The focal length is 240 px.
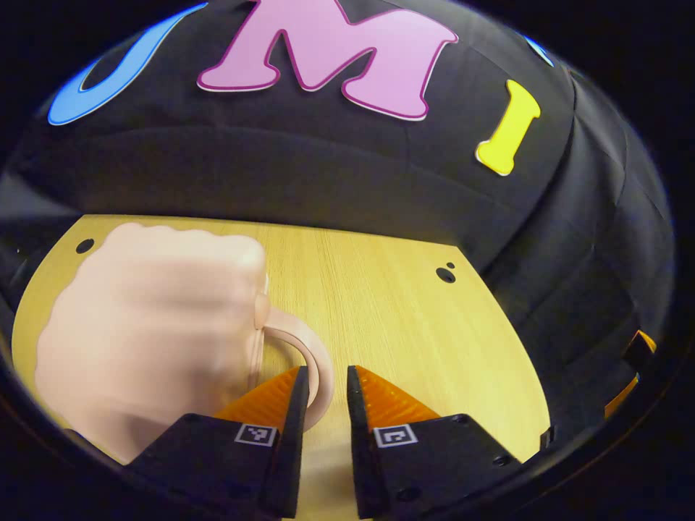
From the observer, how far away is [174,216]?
1.299ft

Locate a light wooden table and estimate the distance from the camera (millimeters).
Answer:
[402, 319], 401 millimeters

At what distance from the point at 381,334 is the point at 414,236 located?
30.4cm

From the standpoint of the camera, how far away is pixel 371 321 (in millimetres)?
378

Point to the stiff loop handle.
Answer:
(301, 347)

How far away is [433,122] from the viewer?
0.307 meters

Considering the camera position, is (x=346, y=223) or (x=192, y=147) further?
(x=346, y=223)

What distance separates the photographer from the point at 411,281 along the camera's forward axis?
488mm

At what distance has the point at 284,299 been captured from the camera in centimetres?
36.4

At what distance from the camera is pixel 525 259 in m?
0.600

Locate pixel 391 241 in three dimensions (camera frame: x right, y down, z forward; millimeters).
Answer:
(110, -55, 581)

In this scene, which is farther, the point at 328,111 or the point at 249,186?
the point at 249,186

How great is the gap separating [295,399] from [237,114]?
1.239 feet

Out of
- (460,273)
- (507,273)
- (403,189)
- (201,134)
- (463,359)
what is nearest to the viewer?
(201,134)

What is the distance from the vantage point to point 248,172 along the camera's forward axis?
34.4 cm

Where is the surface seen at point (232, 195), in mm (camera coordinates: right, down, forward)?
(-209, -137, 381)

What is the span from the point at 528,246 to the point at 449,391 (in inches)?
22.90

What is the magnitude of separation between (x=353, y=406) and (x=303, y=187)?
386 millimetres

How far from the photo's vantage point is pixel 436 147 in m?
0.352
